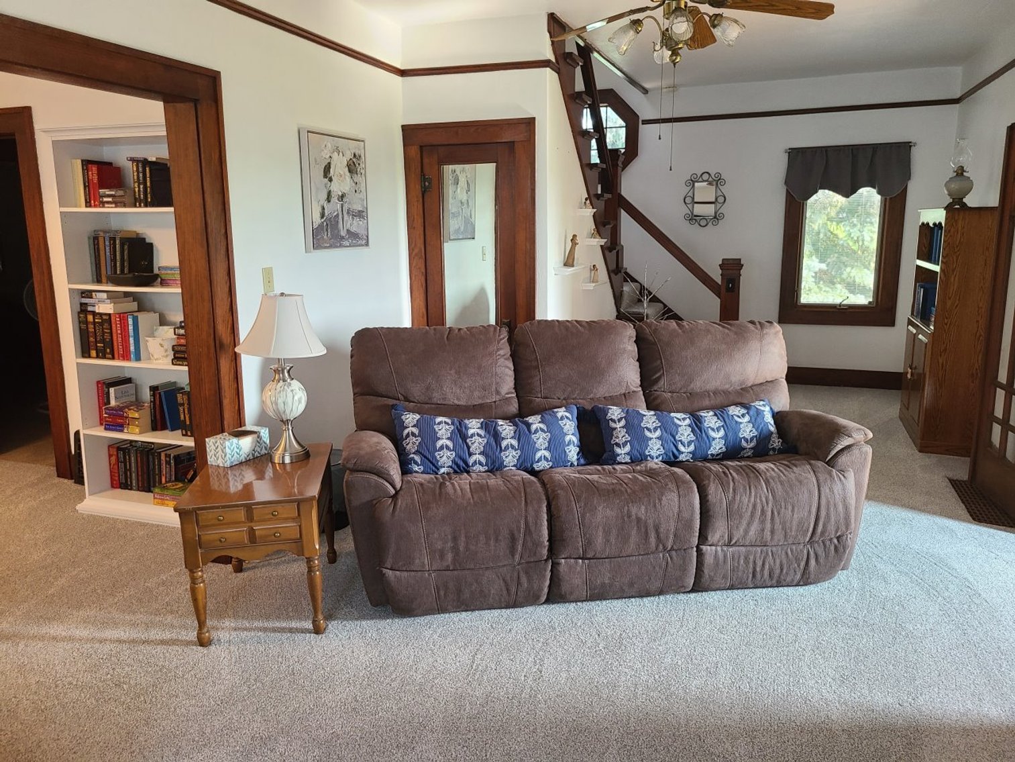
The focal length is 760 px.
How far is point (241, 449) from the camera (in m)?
3.208
